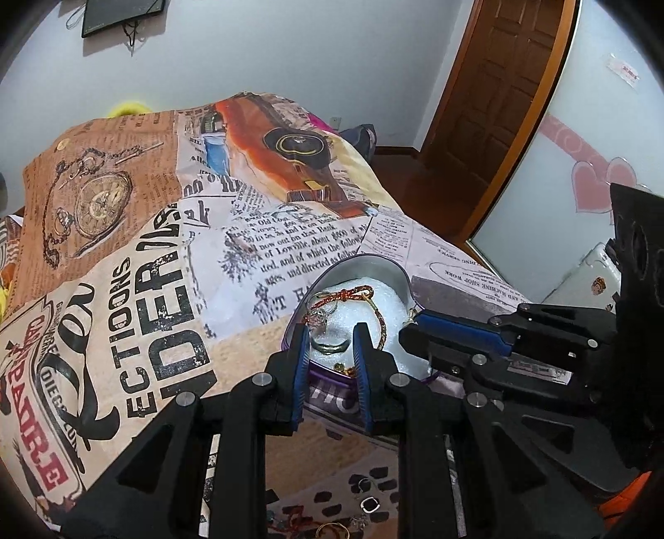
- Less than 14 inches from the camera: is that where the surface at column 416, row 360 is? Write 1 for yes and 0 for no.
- 1
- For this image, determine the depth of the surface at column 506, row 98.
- Approx. 110.1 centimeters.
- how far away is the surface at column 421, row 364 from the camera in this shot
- Approx. 14.1 centimeters.
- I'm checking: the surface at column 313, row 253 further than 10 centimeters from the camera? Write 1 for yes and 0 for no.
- 1
